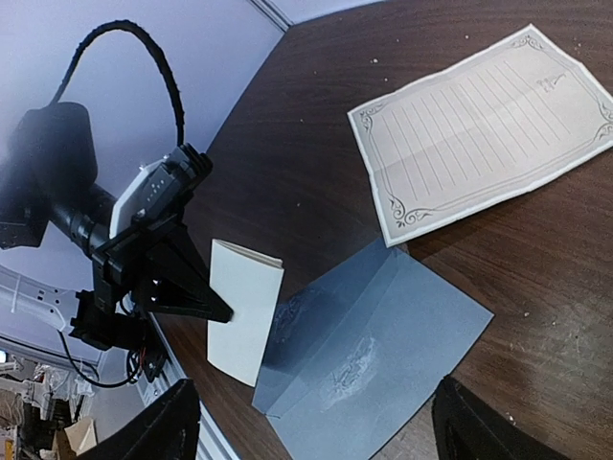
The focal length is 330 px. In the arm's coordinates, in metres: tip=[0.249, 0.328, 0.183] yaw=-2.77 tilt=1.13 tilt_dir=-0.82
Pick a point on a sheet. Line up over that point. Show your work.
Sheet: at (362, 345)
Spot straight below the gripper: (457, 397)
Gap right in the image ≈ -0.076 m
Gap up in the image ≈ 0.058 m
Image right, in the arm's axes = (cos(yaw), sin(yaw)) = (cos(-2.77), sin(-2.77)) = (-0.932, -0.363)
Image up, in the arm's axes = (-sin(yaw), cos(yaw)) = (0.363, -0.932)
Move = gap right * image right + gap up * image up = -0.076 * (-0.932, -0.363) + 0.058 * (0.363, -0.932) = (0.092, -0.026) m
New position = tip + move = (0.249, 0.328) + (0.092, -0.026) = (0.341, 0.302) m
Length of the move = sqrt(0.092^2 + (-0.026)^2) = 0.096 m
Already lined up (within 0.02 m)? 0.096 >= 0.02, so no
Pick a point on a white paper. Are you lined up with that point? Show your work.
White paper: at (486, 129)
Spot straight below the gripper: (457, 397)
Gap right in the image ≈ 0.087 m
Gap up in the image ≈ 0.216 m
Image right, in the arm's axes = (cos(yaw), sin(yaw)) = (cos(-2.77), sin(-2.77)) = (-0.932, -0.363)
Image up, in the arm's axes = (-sin(yaw), cos(yaw)) = (0.363, -0.932)
Move = gap right * image right + gap up * image up = 0.087 * (-0.932, -0.363) + 0.216 * (0.363, -0.932) = (-0.003, -0.233) m
New position = tip + move = (0.249, 0.328) + (-0.003, -0.233) = (0.246, 0.095) m
Length of the move = sqrt((-0.003)^2 + (-0.233)^2) = 0.233 m
Lined up (within 0.02 m)? 0.233 >= 0.02, so no
